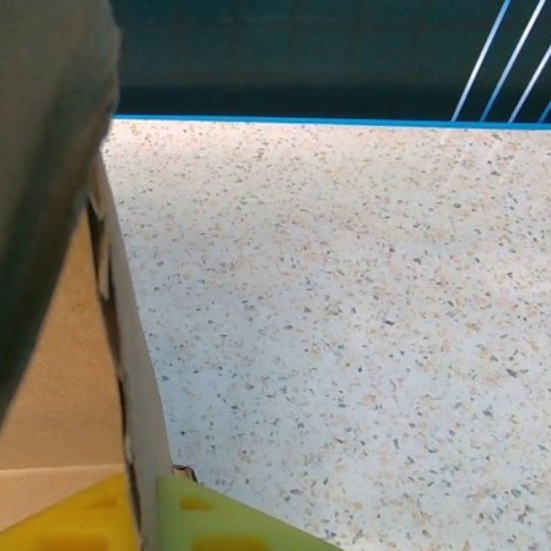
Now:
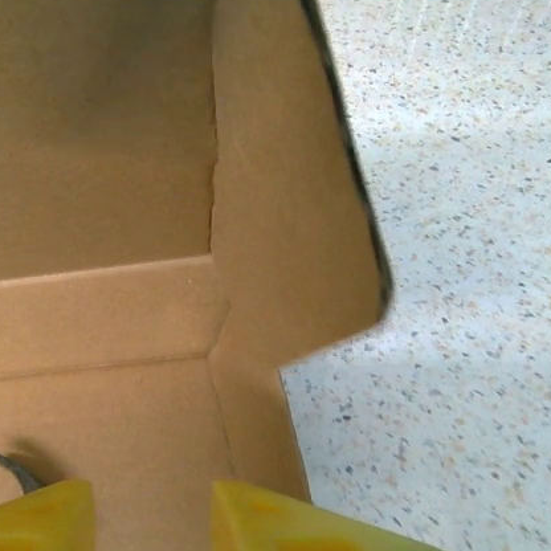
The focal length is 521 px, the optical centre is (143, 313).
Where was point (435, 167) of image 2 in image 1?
[488, 411]
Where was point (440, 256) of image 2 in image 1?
[497, 549]
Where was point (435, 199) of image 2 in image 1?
[489, 460]
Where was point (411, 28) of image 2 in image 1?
[458, 205]
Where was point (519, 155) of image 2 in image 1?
out of view
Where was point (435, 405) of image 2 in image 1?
out of view
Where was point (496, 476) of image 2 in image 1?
out of view
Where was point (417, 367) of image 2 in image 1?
out of view
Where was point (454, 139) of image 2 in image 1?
[510, 373]
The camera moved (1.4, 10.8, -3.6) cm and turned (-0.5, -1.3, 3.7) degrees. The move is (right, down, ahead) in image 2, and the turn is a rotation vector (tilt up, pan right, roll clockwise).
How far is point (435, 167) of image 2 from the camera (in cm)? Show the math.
Same point in image 1: (488, 411)
Lens distortion: small
Without the rotation = (488, 411) rotated by (0.5, 1.3, -3.7) degrees = (510, 385)
Disparity in y = 385 - 167 = 218 px
Pixels from centre = 385 - 313 = 72 px
Depth = (focal length × move down - pixels from centre × move ahead) / disparity = (521 × 10.8 - 72 × (-3.6)) / 218 = (5626.8 - (-259.2)) / 218 = 5886 / 218 = 27.0 cm
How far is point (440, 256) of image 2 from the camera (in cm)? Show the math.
Same point in image 1: (497, 549)
Lens distortion: small
Without the rotation = (497, 549) rotated by (0.5, 1.3, -3.7) degrees = (528, 523)
Disparity in y = 523 - 256 = 267 px
Pixels from centre = 523 - 313 = 210 px
Depth = (focal length × move down - pixels from centre × move ahead) / disparity = (521 × 10.8 - 210 × (-3.6)) / 267 = (5626.8 - (-756)) / 267 = 6382.8 / 267 = 23.9 cm
